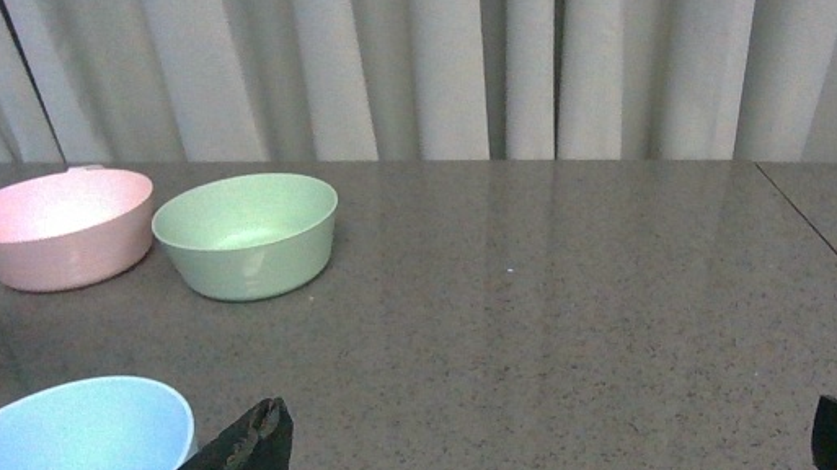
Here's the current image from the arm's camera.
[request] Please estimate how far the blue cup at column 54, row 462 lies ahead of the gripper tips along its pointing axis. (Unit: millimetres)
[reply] around 88 millimeters
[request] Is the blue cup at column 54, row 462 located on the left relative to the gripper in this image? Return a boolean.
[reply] true
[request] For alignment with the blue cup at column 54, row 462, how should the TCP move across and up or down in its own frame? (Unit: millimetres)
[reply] left: 162 millimeters / down: 107 millimeters
